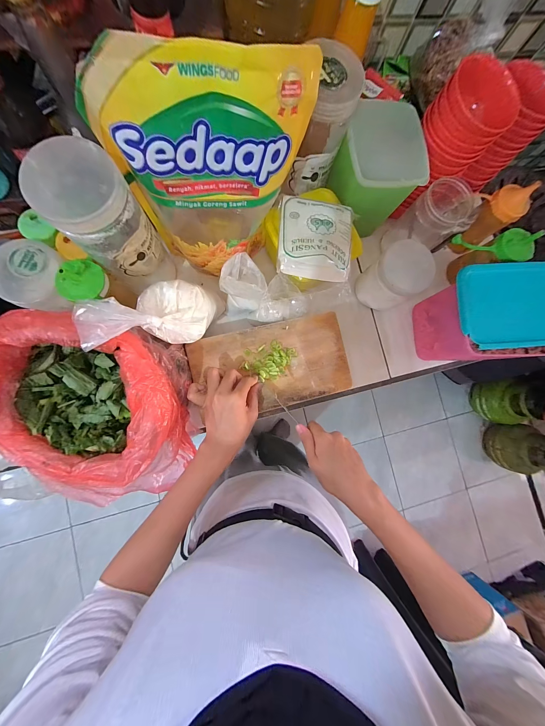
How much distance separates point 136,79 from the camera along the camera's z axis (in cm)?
20.2

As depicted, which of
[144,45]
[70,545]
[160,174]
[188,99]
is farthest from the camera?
[70,545]

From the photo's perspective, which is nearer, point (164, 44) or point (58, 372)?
point (164, 44)

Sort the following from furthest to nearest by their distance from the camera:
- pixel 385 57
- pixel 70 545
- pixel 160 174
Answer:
pixel 70 545 > pixel 385 57 > pixel 160 174

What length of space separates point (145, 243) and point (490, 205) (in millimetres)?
557

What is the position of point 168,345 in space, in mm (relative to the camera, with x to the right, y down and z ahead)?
(-149, -25, 364)

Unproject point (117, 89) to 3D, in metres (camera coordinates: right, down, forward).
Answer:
(-0.126, -0.222, 0.206)

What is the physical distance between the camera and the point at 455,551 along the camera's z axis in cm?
136.7

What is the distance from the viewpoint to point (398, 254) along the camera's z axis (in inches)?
15.53

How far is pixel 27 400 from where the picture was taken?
1.164 feet

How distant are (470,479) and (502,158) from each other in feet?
5.186

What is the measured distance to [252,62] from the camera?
204 mm

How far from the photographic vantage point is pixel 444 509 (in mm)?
1398

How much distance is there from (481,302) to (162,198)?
0.463 metres

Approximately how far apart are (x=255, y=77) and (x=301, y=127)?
6.4 cm

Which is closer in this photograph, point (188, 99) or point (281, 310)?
point (188, 99)

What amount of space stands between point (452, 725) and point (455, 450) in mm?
1606

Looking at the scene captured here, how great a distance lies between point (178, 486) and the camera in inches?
12.93

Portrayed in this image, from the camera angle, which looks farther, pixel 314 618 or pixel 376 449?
pixel 376 449

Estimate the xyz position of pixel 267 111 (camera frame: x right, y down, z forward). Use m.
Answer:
(-0.004, -0.232, 0.234)

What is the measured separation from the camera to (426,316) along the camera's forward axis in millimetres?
458

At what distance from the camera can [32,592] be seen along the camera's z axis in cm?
112.1

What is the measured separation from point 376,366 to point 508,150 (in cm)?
40.0
